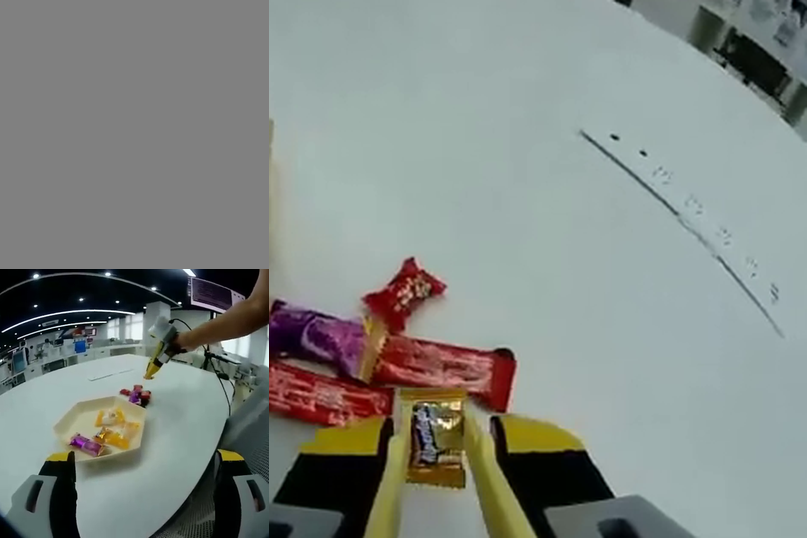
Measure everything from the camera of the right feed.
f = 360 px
- Please determine how far apart the small red candy at (x=404, y=292) and the purple pack at (x=313, y=337) are.
a. 31mm
b. 59mm
- b
- Please verify whether the lens is less than 100mm from the purple pack at (x=313, y=337).
a. No
b. Yes
- a
- Camera-to-small red candy at (x=404, y=292) range?
a. 198mm
b. 317mm
c. 507mm
d. 124mm
- a
- Now find how far the small gold-wrapped candy at (x=436, y=442) is from the spot at pixel (x=635, y=82).
a. 499mm
b. 1451mm
c. 1017mm
d. 712mm
- a
- Please give distance of the spot at pixel (x=693, y=335) from the spot at pixel (x=603, y=194).
a. 261mm
b. 139mm
- b
